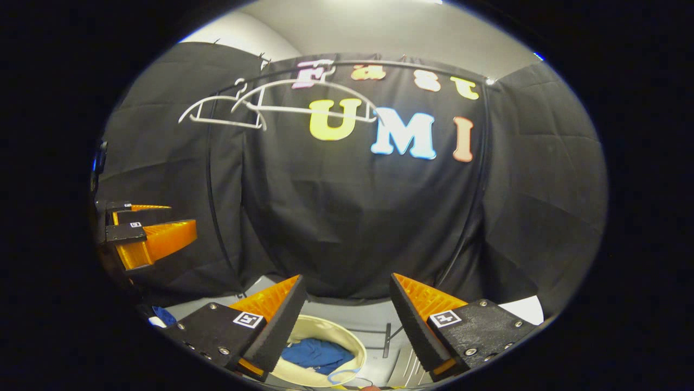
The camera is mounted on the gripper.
The image puts point x=217, y=269 at a depth of 78.7 cm.
Seen from the camera, point x=477, y=113 lies at a depth of 75.6 cm.
The actual distance between point x=467, y=104 and point x=217, y=269 is close to 200.5 cm.
